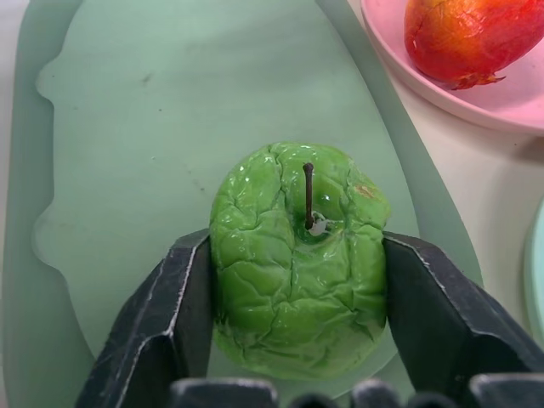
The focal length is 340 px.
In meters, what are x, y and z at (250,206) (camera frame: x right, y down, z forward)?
(-0.005, 0.000, 0.086)

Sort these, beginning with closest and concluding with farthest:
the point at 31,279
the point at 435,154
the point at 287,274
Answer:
the point at 287,274, the point at 31,279, the point at 435,154

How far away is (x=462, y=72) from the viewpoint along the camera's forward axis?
176 mm

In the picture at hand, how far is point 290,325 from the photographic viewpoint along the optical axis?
0.253 feet

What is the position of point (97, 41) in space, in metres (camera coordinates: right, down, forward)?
(-0.105, -0.099, 0.202)

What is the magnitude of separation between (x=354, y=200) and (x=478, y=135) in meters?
0.137

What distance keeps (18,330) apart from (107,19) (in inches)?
7.24

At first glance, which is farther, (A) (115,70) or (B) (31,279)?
(A) (115,70)

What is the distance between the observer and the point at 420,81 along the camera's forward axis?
182 millimetres

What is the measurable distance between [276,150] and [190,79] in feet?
0.389

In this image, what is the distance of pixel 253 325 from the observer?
3.07 inches

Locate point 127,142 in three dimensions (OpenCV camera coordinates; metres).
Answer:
(-0.073, -0.032, 0.173)

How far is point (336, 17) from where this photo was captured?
21.7 cm

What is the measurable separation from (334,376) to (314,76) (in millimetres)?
162

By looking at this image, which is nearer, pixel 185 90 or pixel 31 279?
pixel 31 279

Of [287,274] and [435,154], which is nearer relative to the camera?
[287,274]

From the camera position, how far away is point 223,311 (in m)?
0.082

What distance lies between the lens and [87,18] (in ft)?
0.687

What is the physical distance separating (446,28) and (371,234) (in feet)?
0.448

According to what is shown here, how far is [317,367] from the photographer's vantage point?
0.084 meters

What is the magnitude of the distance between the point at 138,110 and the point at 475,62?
17.7 centimetres

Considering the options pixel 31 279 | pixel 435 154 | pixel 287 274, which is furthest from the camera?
pixel 435 154

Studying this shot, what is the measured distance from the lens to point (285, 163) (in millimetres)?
94
